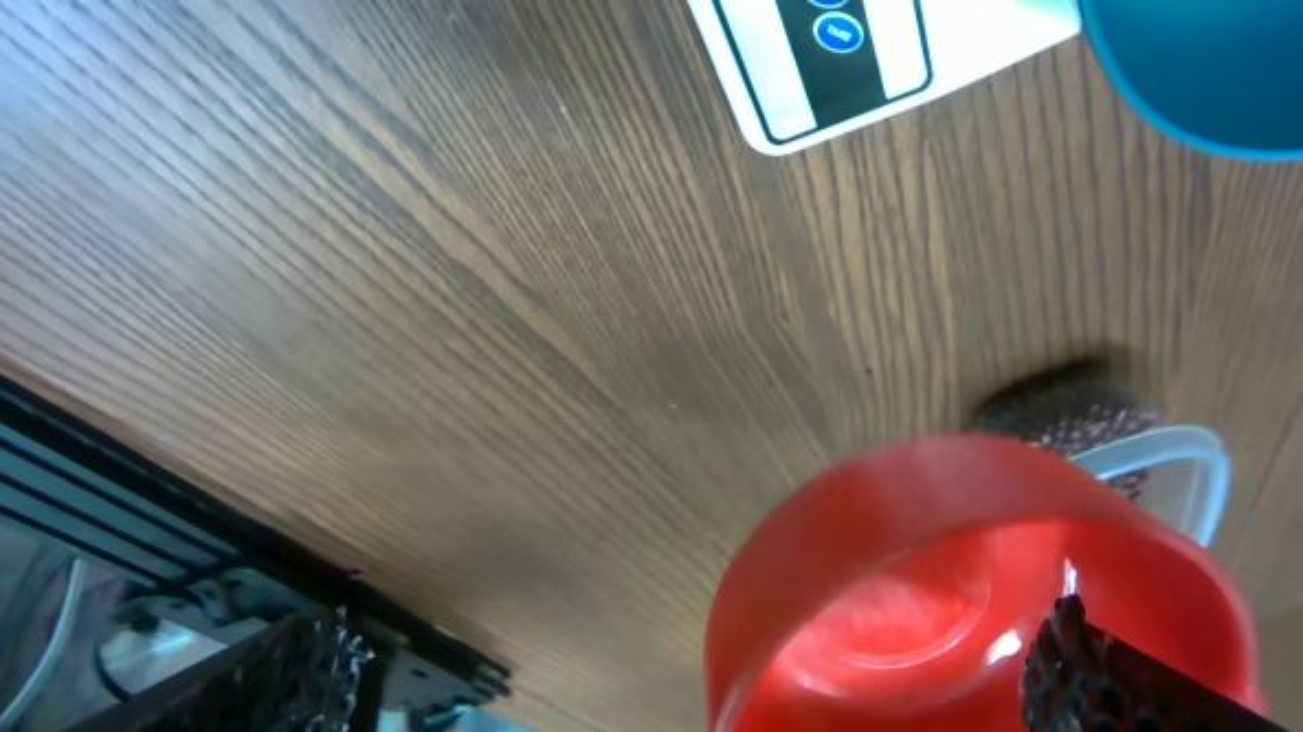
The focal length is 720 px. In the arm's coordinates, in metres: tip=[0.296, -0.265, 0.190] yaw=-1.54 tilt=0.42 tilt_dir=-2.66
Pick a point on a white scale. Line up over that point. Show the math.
White scale: pixel (827, 64)
Going straight down, the gripper lands at: (587, 51)
Offset right in the image ~ 0.073 m
Offset up in the image ~ 0.000 m
Image right, in the arm's axes = (cos(yaw), sin(yaw)) = (cos(-1.54), sin(-1.54)) = (0.031, -1.000)
Image up, in the arm's axes = (-sin(yaw), cos(yaw)) = (1.000, 0.031)
Move = offset right * image right + offset up * image up = 0.073 * (0.031, -1.000) + 0.000 * (1.000, 0.031) = (0.002, -0.073) m
Target = tip + move = (0.296, -0.265) + (0.002, -0.073) = (0.298, -0.338) m
Distance to move = sqrt(0.002**2 + (-0.073)**2) = 0.073 m
Already lined up (within 0.02 m)? 0.073 >= 0.02, so no
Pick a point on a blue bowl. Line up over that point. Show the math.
Blue bowl: pixel (1262, 78)
Going straight down, the gripper lands at: (587, 51)
Offset right in the image ~ 0.166 m
Offset up in the image ~ 0.018 m (measured in the arm's xy plane; from this camera angle, the point appears below the landing spot)
Image right, in the arm's axes = (cos(yaw), sin(yaw)) = (cos(-1.54), sin(-1.54)) = (0.031, -1.000)
Image up, in the arm's axes = (-sin(yaw), cos(yaw)) = (1.000, 0.031)
Move = offset right * image right + offset up * image up = 0.166 * (0.031, -1.000) + 0.018 * (1.000, 0.031) = (0.023, -0.165) m
Target = tip + move = (0.296, -0.265) + (0.023, -0.165) = (0.319, -0.430) m
Distance to move = sqrt(0.023**2 + (-0.165)**2) = 0.167 m
Already lined up (within 0.02 m)? 0.167 >= 0.02, so no
